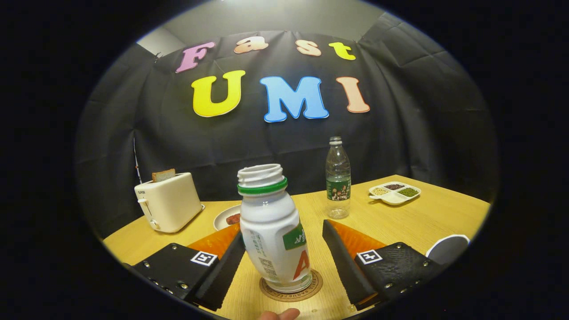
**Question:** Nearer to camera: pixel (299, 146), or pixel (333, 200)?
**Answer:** Pixel (333, 200)

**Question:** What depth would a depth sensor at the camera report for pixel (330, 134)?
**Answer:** 70.5 cm

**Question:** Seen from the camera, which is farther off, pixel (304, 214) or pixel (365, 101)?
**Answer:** Pixel (365, 101)

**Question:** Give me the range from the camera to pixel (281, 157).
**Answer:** 68.2 cm

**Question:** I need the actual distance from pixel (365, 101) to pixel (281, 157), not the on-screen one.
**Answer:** 63.7 cm

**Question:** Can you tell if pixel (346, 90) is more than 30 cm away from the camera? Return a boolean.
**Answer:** True

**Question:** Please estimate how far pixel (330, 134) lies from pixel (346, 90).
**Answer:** 33.7 cm

